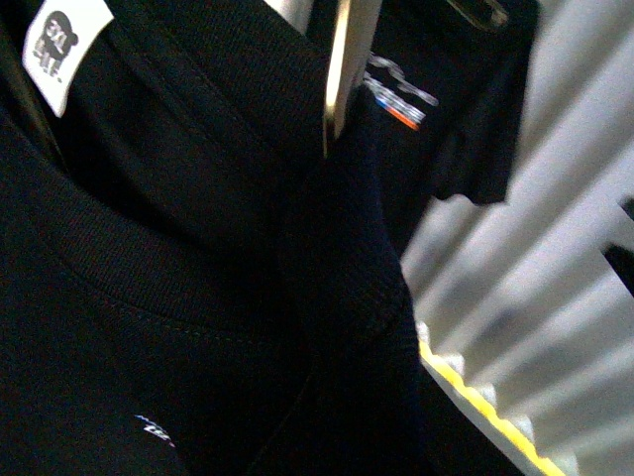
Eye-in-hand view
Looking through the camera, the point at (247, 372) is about 9.0 centimetres away.
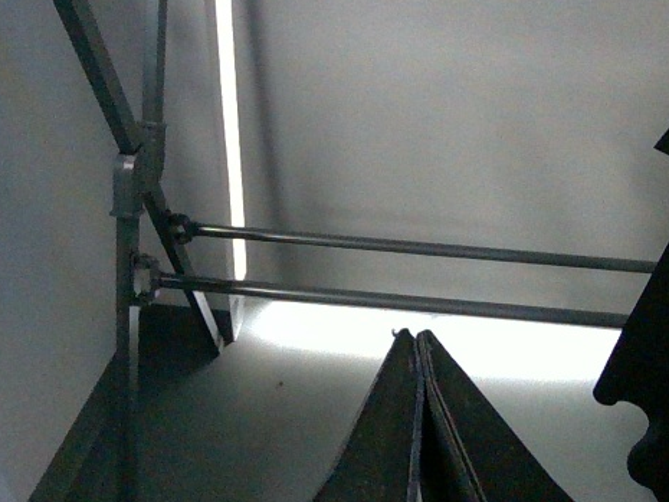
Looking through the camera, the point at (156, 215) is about 110.6 centimetres away.
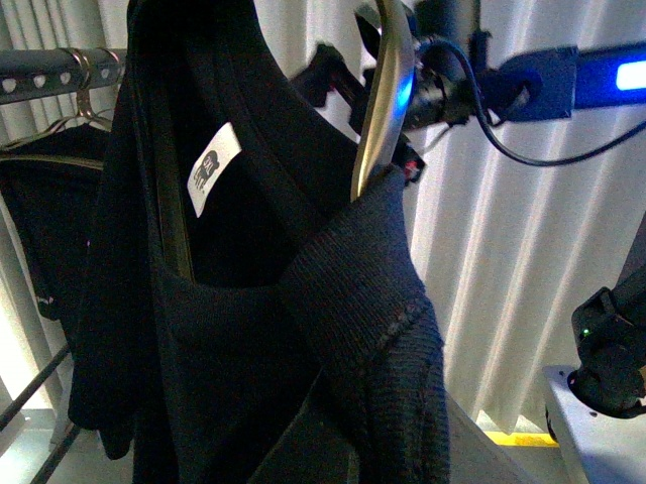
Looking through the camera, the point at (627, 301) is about 39.1 centimetres away.
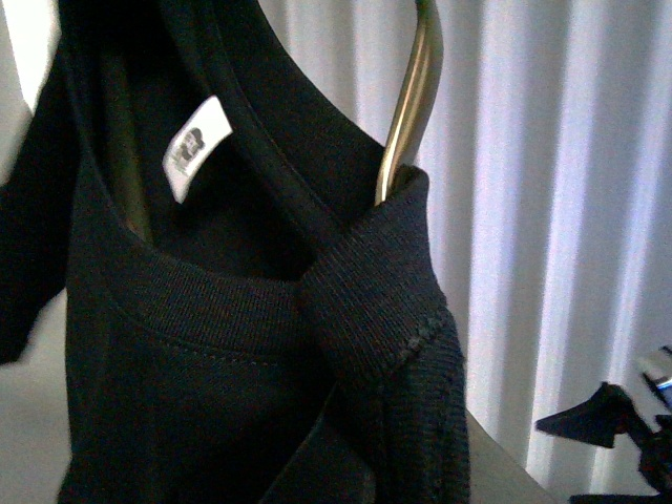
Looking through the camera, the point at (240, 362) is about 8.5 centimetres away.
